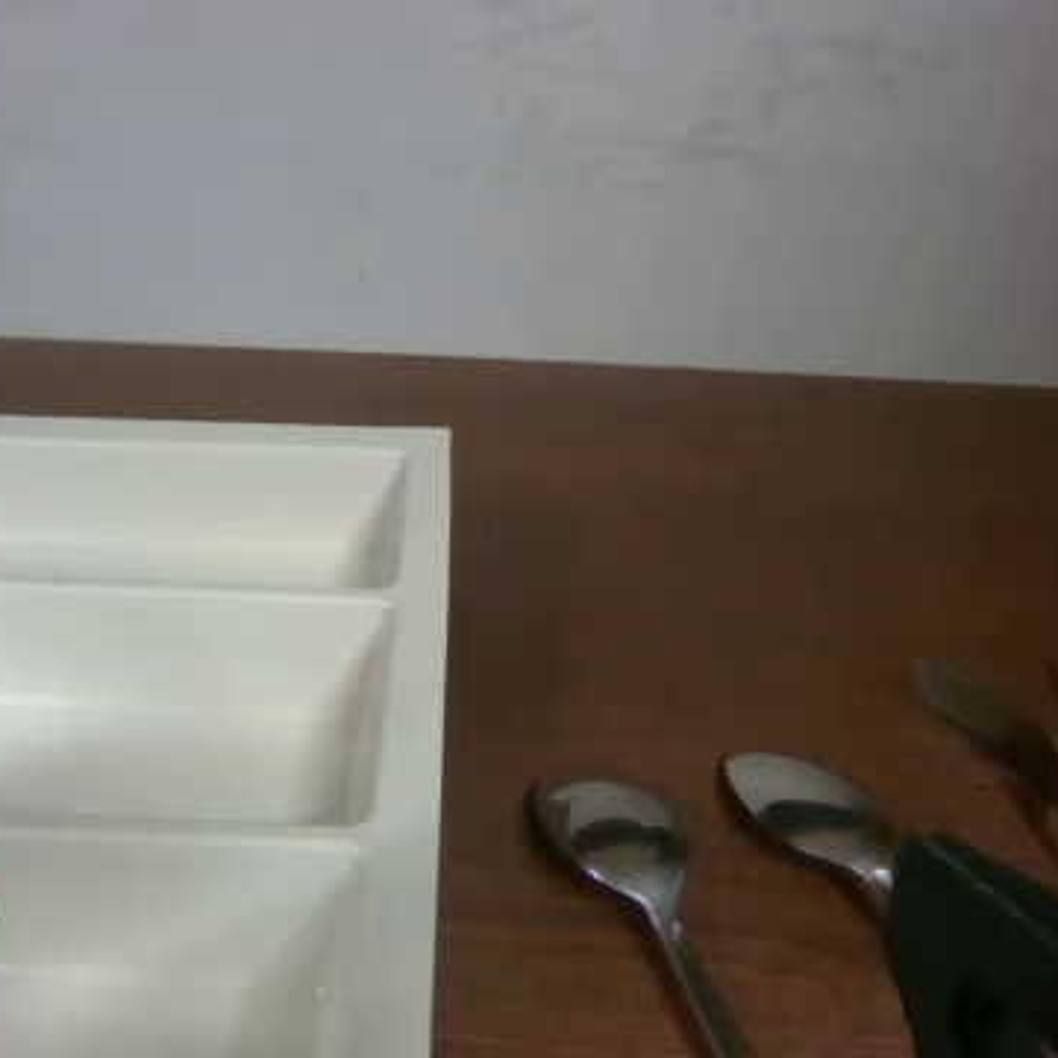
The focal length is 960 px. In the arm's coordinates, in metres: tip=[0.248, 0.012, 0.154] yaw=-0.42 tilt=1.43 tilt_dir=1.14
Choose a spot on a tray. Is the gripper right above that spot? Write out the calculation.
Tray: pixel (60, 633)
Spot straight below the gripper: below the image
Gap right in the image ≈ -0.125 m
Gap up in the image ≈ 0.201 m
Image right, in the arm's axes = (cos(yaw), sin(yaw)) = (cos(-0.42), sin(-0.42)) = (0.913, -0.408)
Image up, in the arm's axes = (-sin(yaw), cos(yaw)) = (0.408, 0.913)
Move = gap right × image right + gap up × image up = -0.125 × (0.913, -0.408) + 0.201 × (0.408, 0.913) = (-0.032, 0.235) m
Goal = tip + move = (0.248, 0.012) + (-0.032, 0.235) = (0.216, 0.247) m
Length of the move = √((-0.032)² + 0.235²) = 0.237 m
Lined up (within 0.02 m)? 0.237 ≥ 0.02, so no
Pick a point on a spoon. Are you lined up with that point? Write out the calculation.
Spoon: pixel (803, 803)
Spot straight below the gripper: below the image
Gap right in the image ≈ 0.131 m
Gap up in the image ≈ 0.156 m
Image right, in the arm's axes = (cos(yaw), sin(yaw)) = (cos(-0.42), sin(-0.42)) = (0.913, -0.408)
Image up, in the arm's axes = (-sin(yaw), cos(yaw)) = (0.408, 0.913)
Move = gap right × image right + gap up × image up = 0.131 × (0.913, -0.408) + 0.156 × (0.408, 0.913) = (0.183, 0.089) m
Goal = tip + move = (0.248, 0.012) + (0.183, 0.089) = (0.431, 0.101) m
Length of the move = √(0.183² + 0.089²) = 0.203 m
Lined up (within 0.02 m)? 0.203 ≥ 0.02, so no
